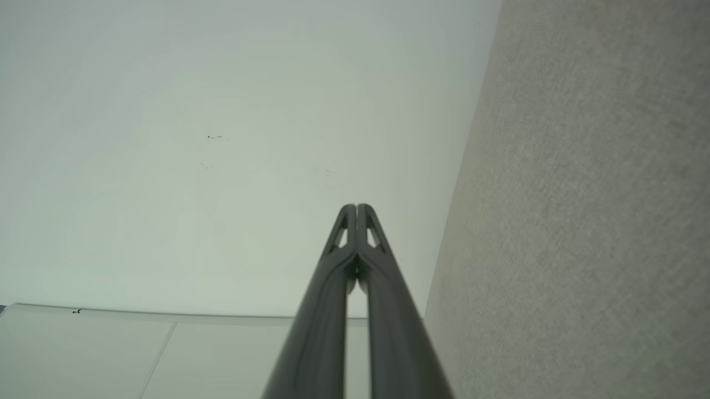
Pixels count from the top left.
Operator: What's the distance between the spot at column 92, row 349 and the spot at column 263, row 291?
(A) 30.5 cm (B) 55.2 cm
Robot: B
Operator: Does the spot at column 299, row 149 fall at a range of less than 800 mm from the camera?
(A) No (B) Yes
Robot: B
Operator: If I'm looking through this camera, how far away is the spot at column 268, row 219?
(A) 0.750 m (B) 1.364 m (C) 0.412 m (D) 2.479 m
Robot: A
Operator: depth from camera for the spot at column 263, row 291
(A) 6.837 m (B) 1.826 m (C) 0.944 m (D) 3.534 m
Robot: C
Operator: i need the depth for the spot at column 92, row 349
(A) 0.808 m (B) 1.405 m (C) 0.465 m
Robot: A
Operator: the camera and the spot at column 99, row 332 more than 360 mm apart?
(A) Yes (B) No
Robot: A
